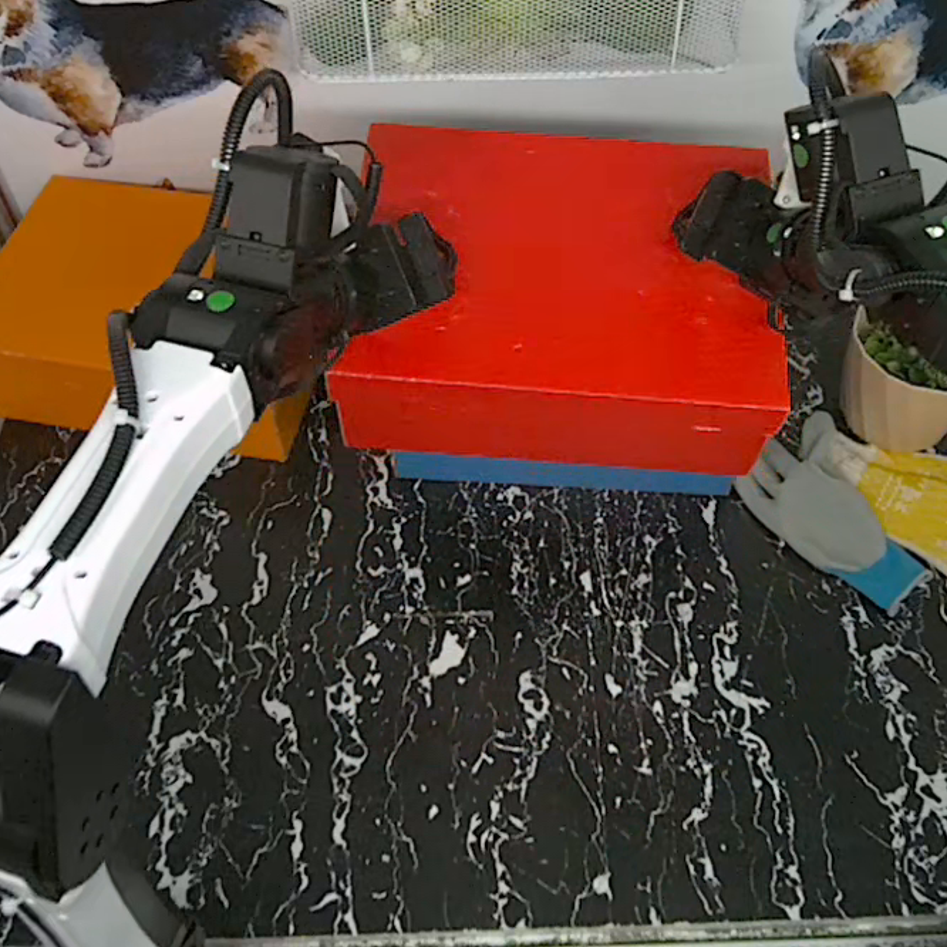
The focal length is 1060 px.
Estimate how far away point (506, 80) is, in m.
0.930
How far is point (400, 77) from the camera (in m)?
0.927
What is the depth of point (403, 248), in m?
0.741
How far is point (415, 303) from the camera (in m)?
0.730
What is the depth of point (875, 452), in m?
1.053
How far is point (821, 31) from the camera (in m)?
1.069
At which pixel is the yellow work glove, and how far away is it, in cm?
(917, 502), 101.9 cm
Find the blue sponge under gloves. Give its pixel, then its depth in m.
(895, 575), 0.974 m
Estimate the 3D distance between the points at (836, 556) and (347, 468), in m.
0.477
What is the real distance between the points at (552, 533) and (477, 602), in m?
0.101
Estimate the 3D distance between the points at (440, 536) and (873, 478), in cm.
42.3
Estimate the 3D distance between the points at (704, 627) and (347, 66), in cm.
58.5
